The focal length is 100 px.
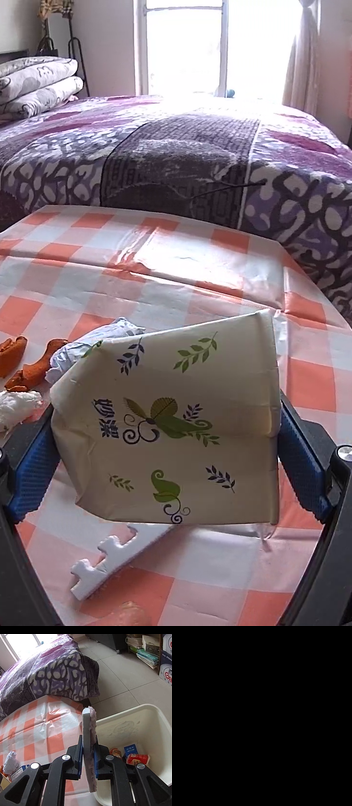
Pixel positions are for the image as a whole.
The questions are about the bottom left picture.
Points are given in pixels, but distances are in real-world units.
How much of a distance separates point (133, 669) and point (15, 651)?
2.671 m

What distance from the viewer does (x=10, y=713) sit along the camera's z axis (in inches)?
18.98

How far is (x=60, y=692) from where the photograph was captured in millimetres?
448

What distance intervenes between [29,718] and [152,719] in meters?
0.444

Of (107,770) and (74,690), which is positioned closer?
(107,770)

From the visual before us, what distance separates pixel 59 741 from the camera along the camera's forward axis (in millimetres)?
274

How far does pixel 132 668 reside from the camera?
72.4 centimetres

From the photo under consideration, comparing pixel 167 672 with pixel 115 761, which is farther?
pixel 167 672

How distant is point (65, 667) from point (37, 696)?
20.0 cm

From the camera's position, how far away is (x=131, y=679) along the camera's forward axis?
665 millimetres

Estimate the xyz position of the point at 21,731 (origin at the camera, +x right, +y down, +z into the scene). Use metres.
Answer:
(-0.256, 0.049, 0.341)

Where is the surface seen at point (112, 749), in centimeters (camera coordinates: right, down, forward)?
(11.3, 12.8, 41.2)

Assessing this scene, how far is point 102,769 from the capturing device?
7.0 centimetres

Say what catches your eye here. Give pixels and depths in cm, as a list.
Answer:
- white bin (168, 734): 18.9 cm

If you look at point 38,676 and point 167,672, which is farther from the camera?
point 167,672

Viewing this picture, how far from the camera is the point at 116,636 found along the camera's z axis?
719 millimetres

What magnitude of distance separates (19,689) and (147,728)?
1.975ft

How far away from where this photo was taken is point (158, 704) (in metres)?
0.493
